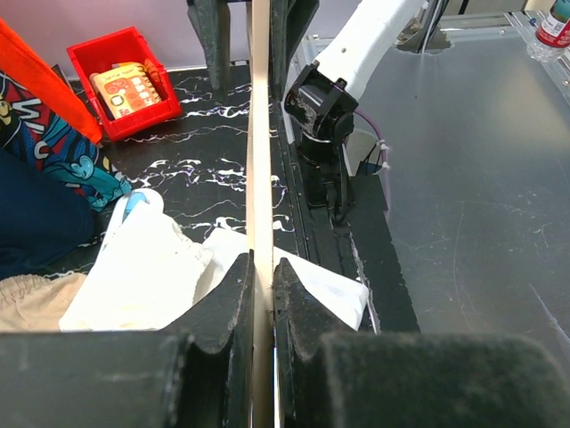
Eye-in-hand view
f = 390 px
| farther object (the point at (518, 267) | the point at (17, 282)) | the point at (518, 267) |
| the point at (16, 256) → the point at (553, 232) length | 74.3cm |
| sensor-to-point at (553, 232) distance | 55.6cm |
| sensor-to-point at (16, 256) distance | 49.6cm |
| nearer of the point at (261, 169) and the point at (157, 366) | the point at (157, 366) |
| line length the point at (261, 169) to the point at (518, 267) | 50.7cm |
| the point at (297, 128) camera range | 63.6cm |
